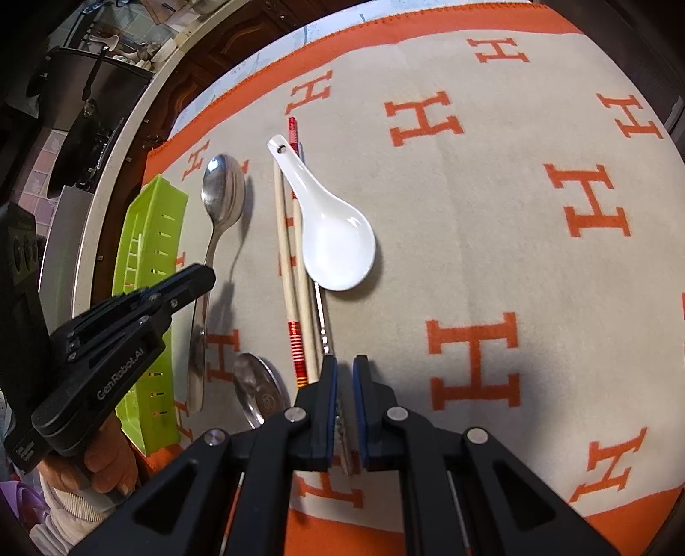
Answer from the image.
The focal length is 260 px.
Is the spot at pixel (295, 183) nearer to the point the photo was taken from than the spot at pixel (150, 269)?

Yes

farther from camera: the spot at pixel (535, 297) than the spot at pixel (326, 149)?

No

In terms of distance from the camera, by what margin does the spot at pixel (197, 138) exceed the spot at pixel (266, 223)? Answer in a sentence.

How much farther the spot at pixel (197, 138) is than the spot at pixel (266, 223) from the camera: 9.6 cm.

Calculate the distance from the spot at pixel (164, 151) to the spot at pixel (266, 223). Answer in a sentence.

Measured in 3D, the distance from the spot at pixel (164, 151) to the spot at pixel (266, 223) is 36.2 cm.

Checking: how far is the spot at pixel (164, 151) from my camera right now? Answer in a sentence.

The spot at pixel (164, 151) sits 33.0 cm from the camera.

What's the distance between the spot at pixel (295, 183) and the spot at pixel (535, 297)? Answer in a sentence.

The segment joining the spot at pixel (295, 183) and the spot at pixel (535, 297) has a length of 15.0 cm.

